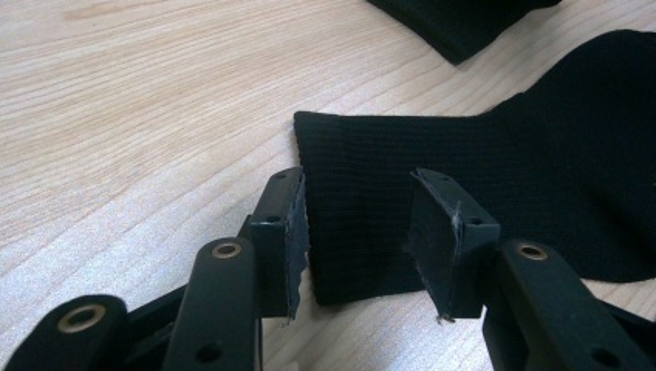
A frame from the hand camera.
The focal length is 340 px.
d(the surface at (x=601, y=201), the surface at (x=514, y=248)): 115 millimetres.
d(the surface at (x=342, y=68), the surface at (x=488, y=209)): 92 millimetres.
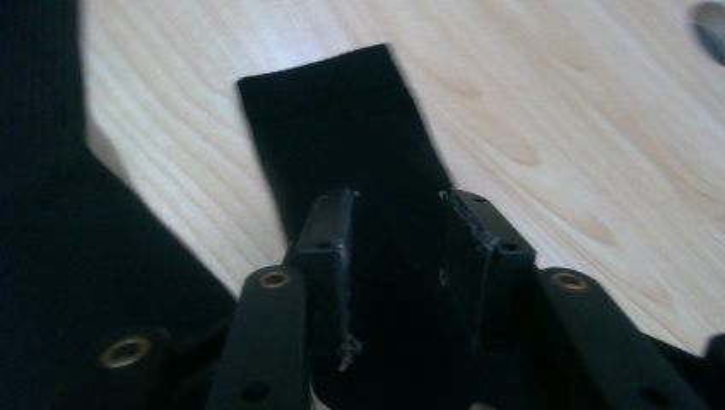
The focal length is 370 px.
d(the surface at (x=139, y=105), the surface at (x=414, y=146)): 114 millimetres.
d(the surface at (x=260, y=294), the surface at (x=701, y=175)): 235 millimetres.
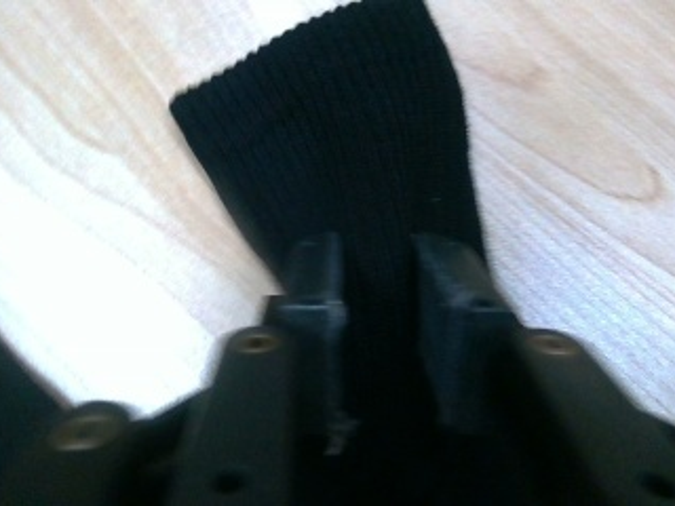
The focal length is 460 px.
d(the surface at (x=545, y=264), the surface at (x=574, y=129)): 37 millimetres.
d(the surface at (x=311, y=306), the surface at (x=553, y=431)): 38 millimetres.
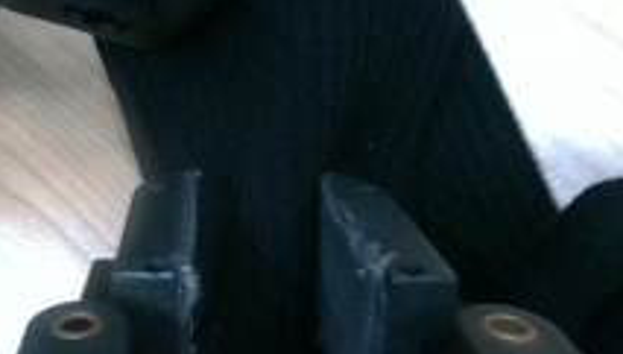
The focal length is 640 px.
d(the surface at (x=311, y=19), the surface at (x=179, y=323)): 59 millimetres.
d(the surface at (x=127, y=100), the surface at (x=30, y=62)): 36 millimetres.
